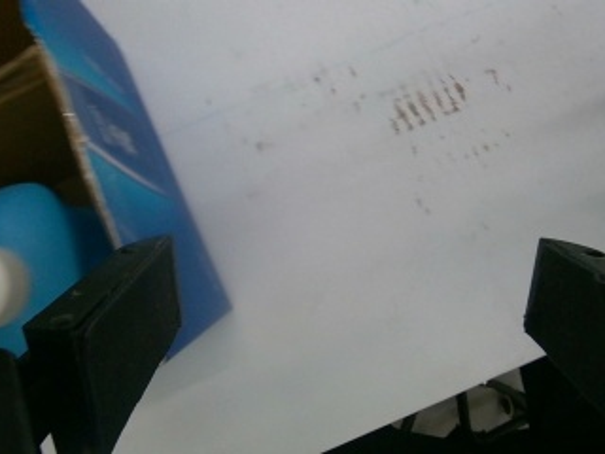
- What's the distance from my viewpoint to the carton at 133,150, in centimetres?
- 25.6 cm
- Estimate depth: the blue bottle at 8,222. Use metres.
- 0.175 m
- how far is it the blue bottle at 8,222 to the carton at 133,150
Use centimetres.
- 9.5 cm
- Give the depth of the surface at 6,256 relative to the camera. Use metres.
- 0.160 m
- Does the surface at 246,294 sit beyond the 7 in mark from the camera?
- yes
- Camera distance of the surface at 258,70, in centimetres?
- 35.2 cm
